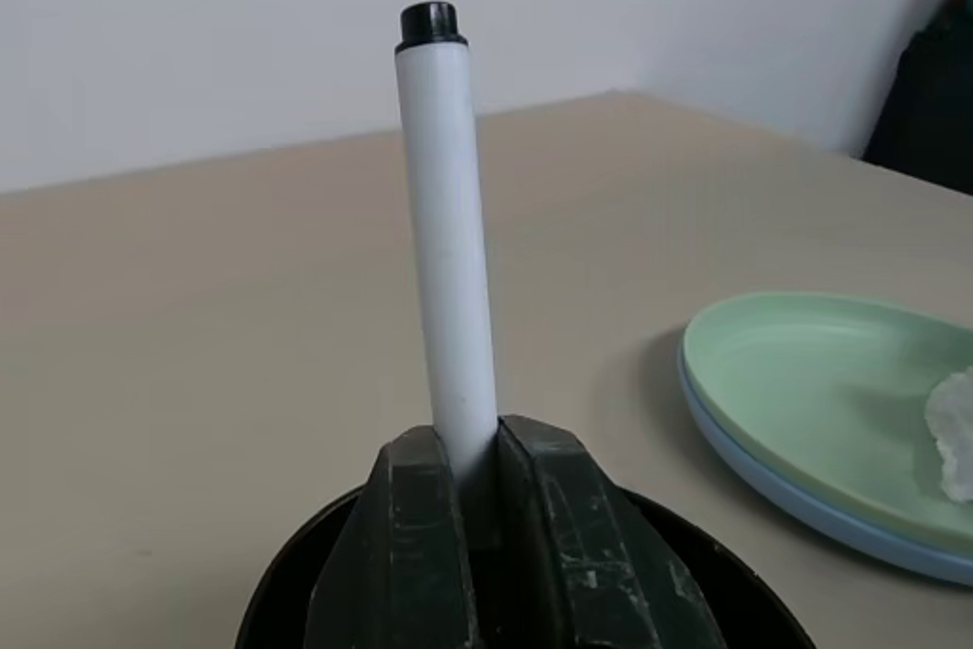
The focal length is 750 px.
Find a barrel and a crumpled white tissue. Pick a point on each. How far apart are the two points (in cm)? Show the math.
Barrel: pixel (448, 264), depth ~ 9.6 cm
Crumpled white tissue: pixel (970, 431), depth ~ 31.2 cm
Offset in the image plane ~ 23.8 cm
Depth offset = 31.2 - 9.6 = 21.6 cm
Total distance = sqrt(offset in the image plane**2 + depth offset**2) = sqrt(23.8**2 + 21.6**2) = 32.1 cm
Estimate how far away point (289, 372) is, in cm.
36.0
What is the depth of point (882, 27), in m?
0.985
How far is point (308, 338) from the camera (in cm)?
38.4
